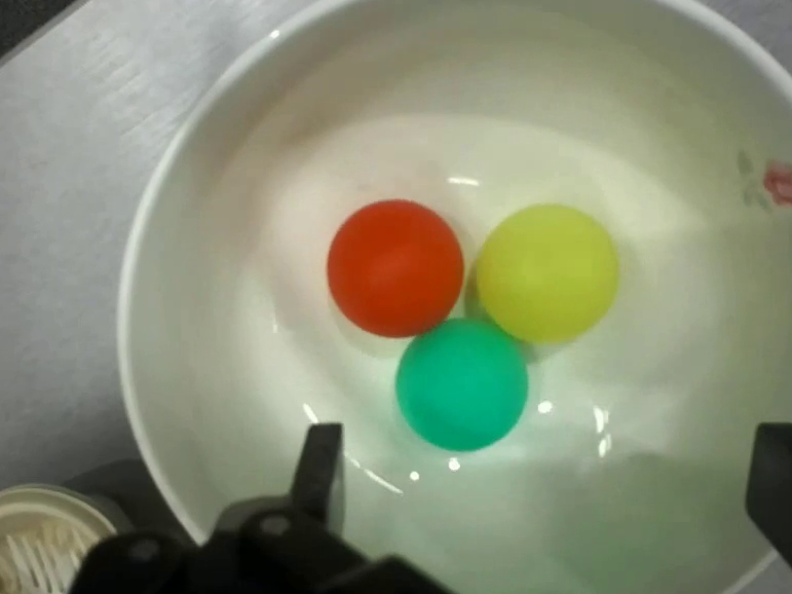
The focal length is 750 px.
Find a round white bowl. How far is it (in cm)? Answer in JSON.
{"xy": [775, 338], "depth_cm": 19.8}
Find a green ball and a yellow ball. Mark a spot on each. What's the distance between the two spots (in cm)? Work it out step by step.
Green ball: pixel (461, 384), depth ≈ 21.6 cm
Yellow ball: pixel (548, 273), depth ≈ 20.9 cm
Offset across the image ≈ 3.9 cm
Depth offset = 21.6 − 20.9 = 0.7 cm
Distance = √(offset across the image² + depth offset²) = √(3.9² + 0.7²) = 4.0 cm
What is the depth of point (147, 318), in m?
0.19
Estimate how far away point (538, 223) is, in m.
0.21
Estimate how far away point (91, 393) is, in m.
0.27
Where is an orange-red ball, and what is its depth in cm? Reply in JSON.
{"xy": [396, 267], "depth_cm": 20.9}
